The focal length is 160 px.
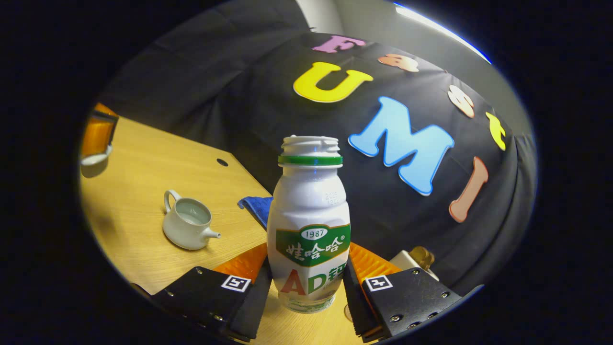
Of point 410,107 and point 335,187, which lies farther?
point 410,107

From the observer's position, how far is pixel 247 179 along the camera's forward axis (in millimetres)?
577

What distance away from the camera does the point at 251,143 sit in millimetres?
634

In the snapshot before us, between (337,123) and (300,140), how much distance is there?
0.49m

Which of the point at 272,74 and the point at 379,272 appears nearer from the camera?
the point at 379,272

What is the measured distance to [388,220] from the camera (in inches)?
17.58

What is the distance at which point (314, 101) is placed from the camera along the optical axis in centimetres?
54.9

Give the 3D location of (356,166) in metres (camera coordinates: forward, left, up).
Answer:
(0.491, -0.165, 0.036)

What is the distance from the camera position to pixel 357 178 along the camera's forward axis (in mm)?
487

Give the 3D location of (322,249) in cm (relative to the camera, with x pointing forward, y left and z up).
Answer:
(7.4, -0.8, -4.5)

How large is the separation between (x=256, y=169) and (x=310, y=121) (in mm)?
311

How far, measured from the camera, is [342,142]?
50.9cm

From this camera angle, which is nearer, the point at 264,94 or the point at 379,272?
the point at 379,272

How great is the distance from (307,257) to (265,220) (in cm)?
32.8

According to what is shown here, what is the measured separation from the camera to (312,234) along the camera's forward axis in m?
0.07

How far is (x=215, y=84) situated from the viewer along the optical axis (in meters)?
0.55

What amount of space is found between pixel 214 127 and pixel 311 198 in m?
0.74
